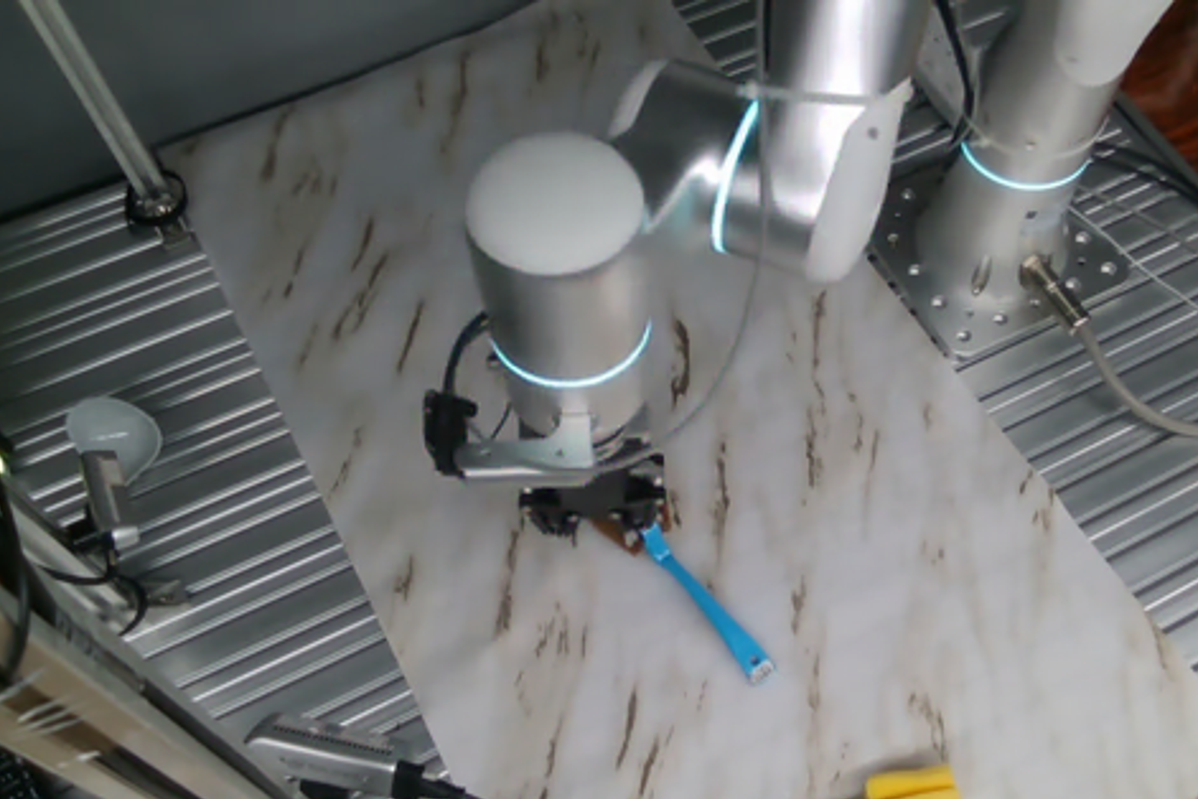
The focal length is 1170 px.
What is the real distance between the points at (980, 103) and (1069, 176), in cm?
11.2
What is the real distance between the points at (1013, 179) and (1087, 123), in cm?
8.4
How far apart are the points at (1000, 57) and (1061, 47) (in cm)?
7.5
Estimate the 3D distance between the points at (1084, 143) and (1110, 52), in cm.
11.6
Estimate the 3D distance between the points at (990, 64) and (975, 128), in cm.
6.7
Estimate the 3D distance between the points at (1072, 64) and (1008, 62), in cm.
6.2
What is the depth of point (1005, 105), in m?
1.017
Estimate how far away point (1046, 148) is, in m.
1.036
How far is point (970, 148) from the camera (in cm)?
109.1
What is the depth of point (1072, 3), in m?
0.885
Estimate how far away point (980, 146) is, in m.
1.074
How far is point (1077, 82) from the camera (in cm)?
96.7
